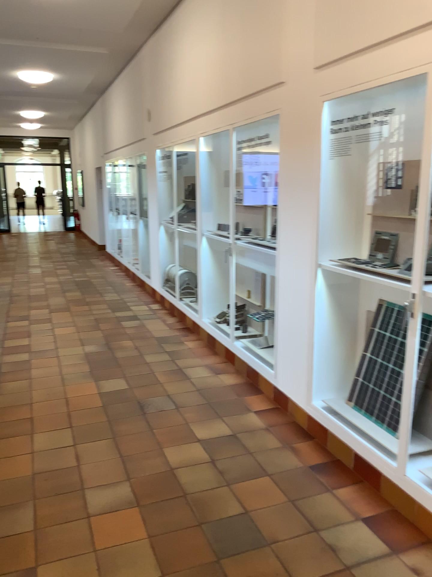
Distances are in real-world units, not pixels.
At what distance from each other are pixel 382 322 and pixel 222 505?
4.66 ft

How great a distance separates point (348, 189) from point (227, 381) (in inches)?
74.1

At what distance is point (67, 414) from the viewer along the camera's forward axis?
3.44 meters

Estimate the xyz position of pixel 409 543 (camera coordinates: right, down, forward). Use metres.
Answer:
(0.90, 1.21, 2.21)

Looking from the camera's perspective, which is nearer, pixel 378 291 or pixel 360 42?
pixel 360 42

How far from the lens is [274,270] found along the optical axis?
3.47 metres

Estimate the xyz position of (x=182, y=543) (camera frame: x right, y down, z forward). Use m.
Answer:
(-0.15, 1.21, 2.21)

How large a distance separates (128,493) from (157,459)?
1.15ft

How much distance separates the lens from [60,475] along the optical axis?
2727 mm

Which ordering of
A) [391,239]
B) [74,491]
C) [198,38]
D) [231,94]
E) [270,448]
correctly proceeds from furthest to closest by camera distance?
[198,38] > [231,94] > [270,448] > [391,239] > [74,491]

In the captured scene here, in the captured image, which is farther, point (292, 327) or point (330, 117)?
point (292, 327)

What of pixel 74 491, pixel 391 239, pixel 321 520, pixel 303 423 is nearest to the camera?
pixel 321 520

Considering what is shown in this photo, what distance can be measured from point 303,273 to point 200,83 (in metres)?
2.35

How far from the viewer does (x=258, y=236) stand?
4.47m

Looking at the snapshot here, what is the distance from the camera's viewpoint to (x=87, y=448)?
9.86 feet

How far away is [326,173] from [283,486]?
74.3 inches

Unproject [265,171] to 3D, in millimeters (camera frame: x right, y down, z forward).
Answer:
(474, -1042, 4496)

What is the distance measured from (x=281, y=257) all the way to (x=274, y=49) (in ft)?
4.60

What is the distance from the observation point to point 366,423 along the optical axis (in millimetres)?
2822

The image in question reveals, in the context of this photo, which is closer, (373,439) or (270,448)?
(373,439)

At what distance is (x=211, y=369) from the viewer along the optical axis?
4.30 m

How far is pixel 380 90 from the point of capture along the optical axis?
9.28 feet

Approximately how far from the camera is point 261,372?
3938 millimetres
